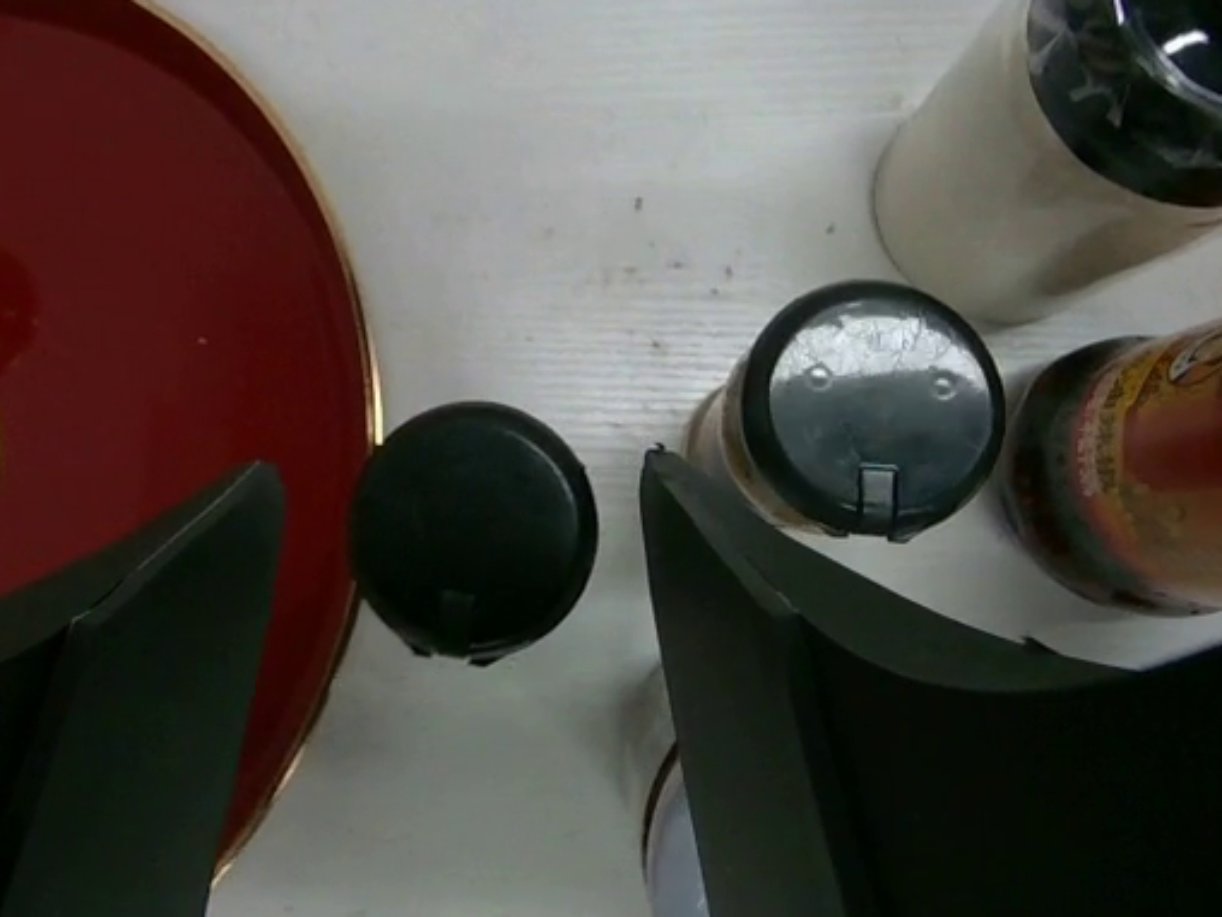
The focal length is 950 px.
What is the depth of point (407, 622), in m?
0.150
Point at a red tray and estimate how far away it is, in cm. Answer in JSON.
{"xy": [78, 229], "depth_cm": 27.7}
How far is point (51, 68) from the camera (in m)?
0.289
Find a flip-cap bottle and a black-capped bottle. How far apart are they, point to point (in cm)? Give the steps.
Flip-cap bottle: pixel (871, 410), depth ≈ 14.8 cm
Black-capped bottle: pixel (475, 530), depth ≈ 15.0 cm
Offset in the image plane ≈ 6.5 cm
Depth offset = 15.0 - 14.8 = 0.2 cm
Straight-line distance = √(offset in the image plane² + depth offset²) = √(6.5² + 0.2²) = 6.5 cm
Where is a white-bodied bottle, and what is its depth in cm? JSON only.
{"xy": [1064, 109], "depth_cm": 16.6}
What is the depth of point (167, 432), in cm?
26.3
